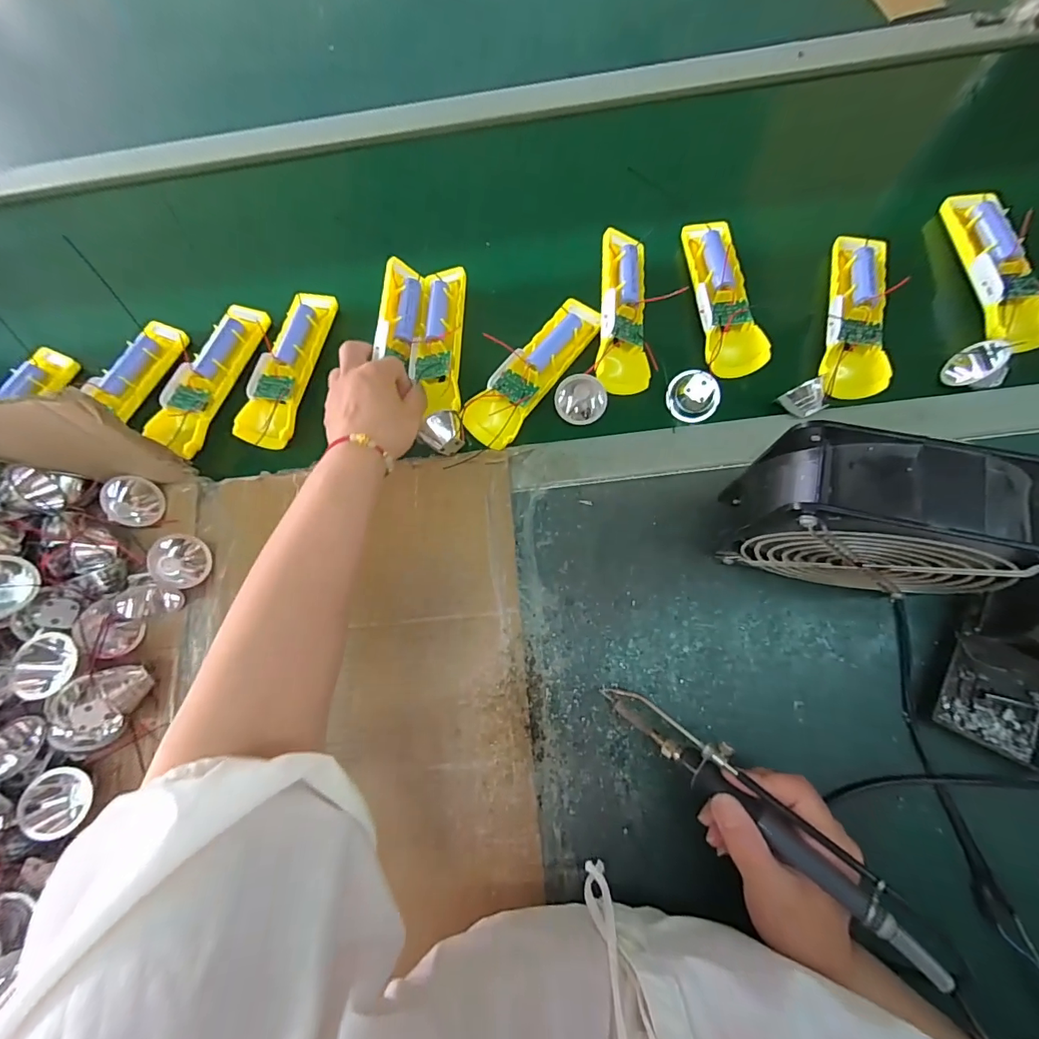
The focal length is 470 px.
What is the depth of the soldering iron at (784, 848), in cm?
28.2
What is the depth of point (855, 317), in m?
0.39
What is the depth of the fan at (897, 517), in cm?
30.3
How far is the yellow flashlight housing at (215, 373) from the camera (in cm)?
44.3
